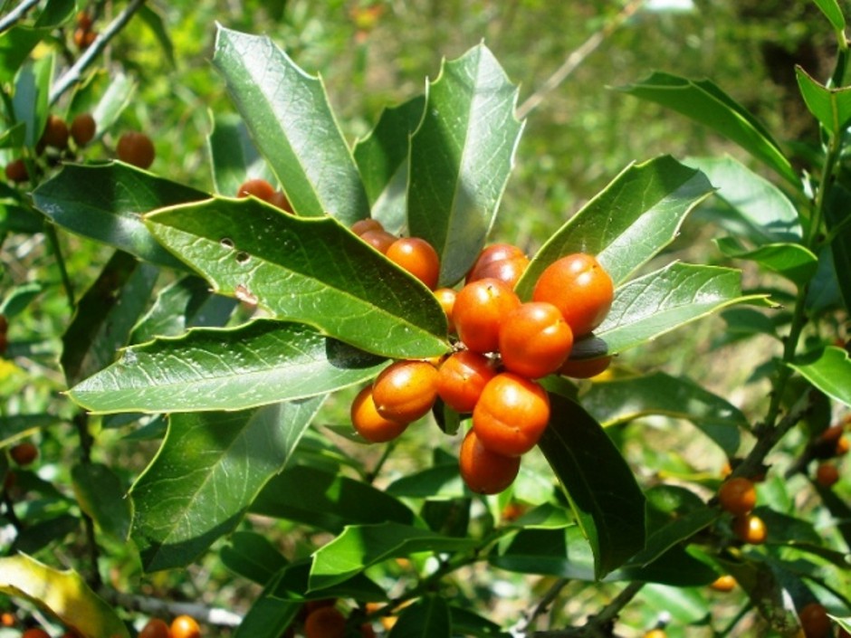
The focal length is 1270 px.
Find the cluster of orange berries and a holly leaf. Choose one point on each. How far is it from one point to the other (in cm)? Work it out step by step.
Cluster of orange berries: at (487, 353), depth ≈ 20.3 cm
Holly leaf: at (306, 274), depth ≈ 19.3 cm
Gap in the image plane ≈ 3.1 cm
Depth gap = 20.3 - 19.3 = 1.0 cm
Total distance = sqrt(gap in the image plane^2 + depth gap^2) = sqrt(3.1^2 + 1.0^2) = 3.3 cm
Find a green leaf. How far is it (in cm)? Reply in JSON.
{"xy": [226, 371], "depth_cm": 20.1}
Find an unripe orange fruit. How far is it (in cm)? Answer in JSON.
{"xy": [511, 414], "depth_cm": 18.7}
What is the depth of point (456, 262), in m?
0.23
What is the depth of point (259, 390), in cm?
19.8
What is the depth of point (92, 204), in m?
0.23
